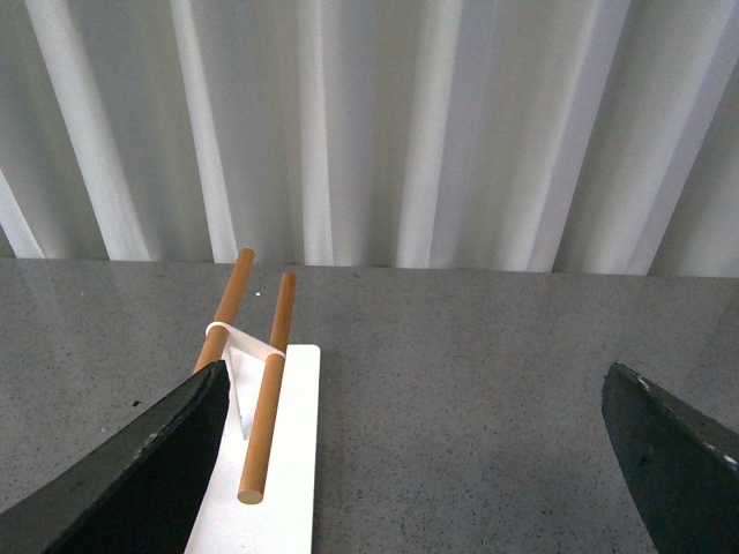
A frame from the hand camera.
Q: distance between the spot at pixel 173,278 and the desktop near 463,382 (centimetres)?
42.4
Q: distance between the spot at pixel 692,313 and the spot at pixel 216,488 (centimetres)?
64.7
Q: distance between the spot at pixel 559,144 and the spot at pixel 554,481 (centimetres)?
40.9
